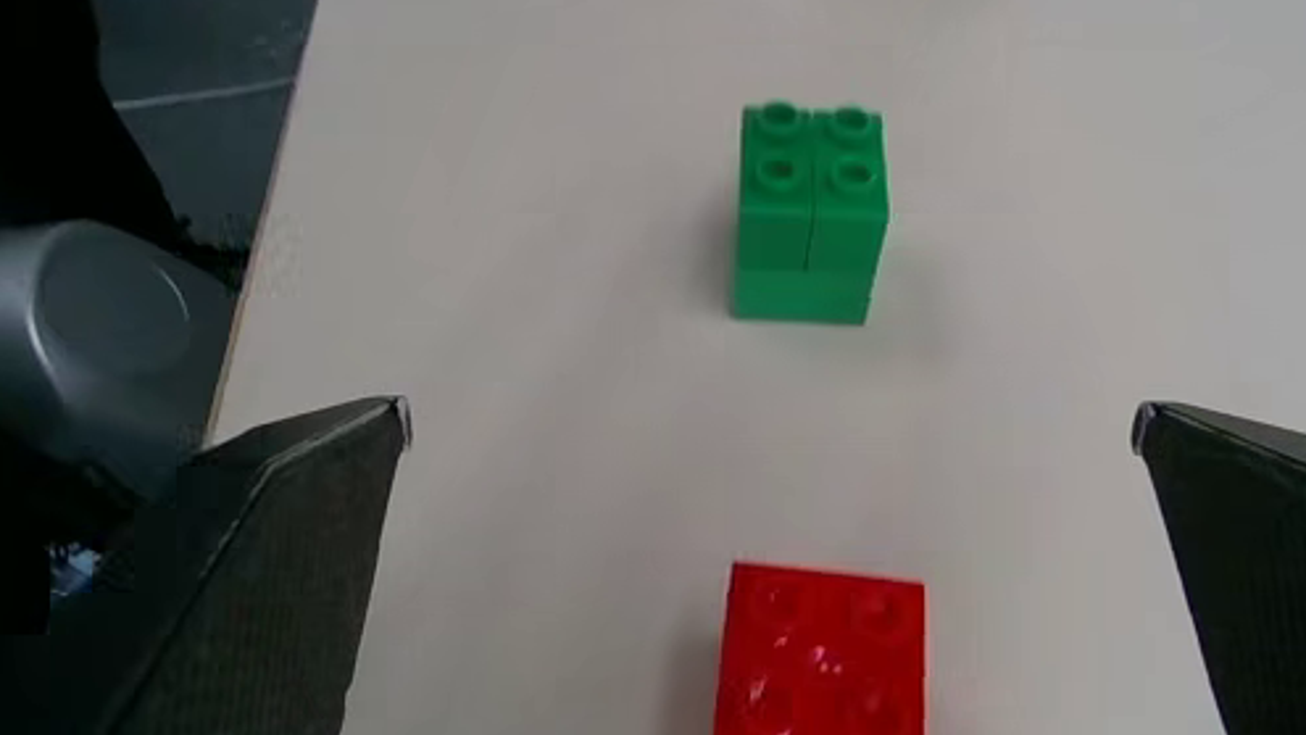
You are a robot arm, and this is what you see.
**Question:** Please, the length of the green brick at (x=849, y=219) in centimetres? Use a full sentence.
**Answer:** Lengthwise, the green brick at (x=849, y=219) comes in at around 3.4 cm.

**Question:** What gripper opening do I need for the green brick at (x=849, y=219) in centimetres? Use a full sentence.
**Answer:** The width of the green brick at (x=849, y=219) is 1.4 cm.

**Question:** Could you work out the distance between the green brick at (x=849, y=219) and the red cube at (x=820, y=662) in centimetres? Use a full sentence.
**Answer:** The segment joining the green brick at (x=849, y=219) and the red cube at (x=820, y=662) has a length of 8.8 cm.

